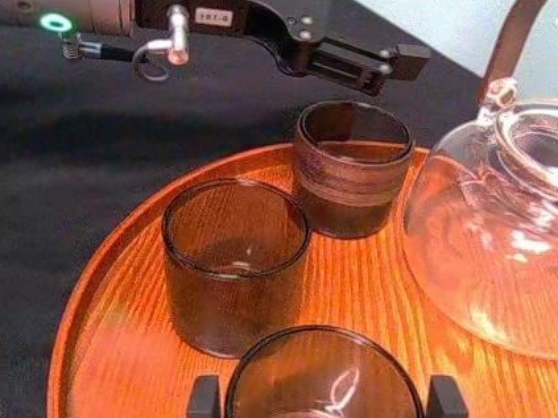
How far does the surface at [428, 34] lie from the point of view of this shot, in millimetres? 598 millimetres
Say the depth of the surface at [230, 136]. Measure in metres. 0.404 metres
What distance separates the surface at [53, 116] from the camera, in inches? 16.0 inches
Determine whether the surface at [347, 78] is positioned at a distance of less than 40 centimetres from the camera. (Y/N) Y
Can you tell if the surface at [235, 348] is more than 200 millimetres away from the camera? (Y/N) Y
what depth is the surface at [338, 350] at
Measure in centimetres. 19.0 centimetres
